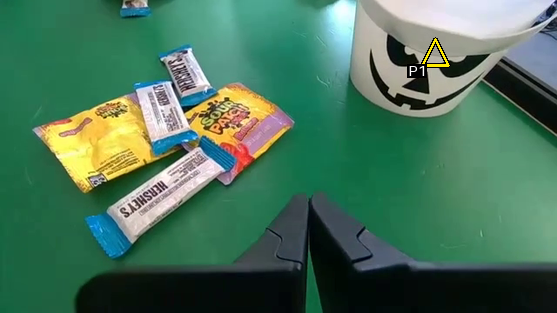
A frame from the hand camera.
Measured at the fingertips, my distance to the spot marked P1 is 6.2 inches.
